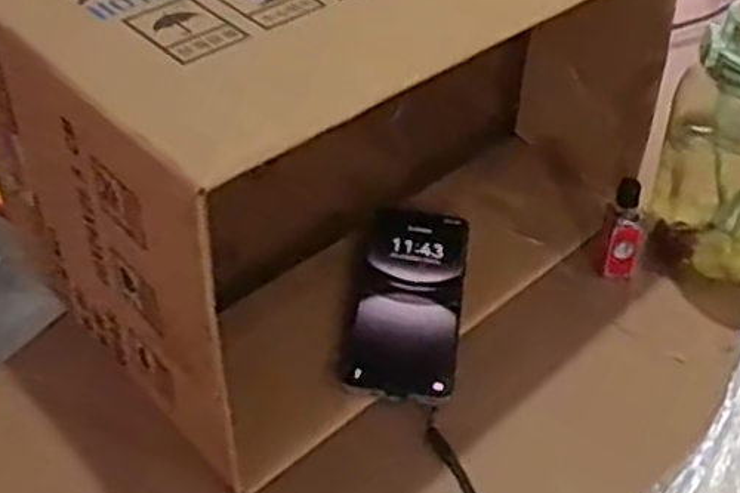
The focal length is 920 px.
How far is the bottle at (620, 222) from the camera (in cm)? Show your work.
Opposite edges: (636, 178), (612, 279)
Real span ≈ 7.9 cm
Span in the image = √((636 - 612)² + (279 - 178)²) = 104 px
Depth = focal length × real span / span in the image = 920 × 7.9 / 104 = 69.9 cm
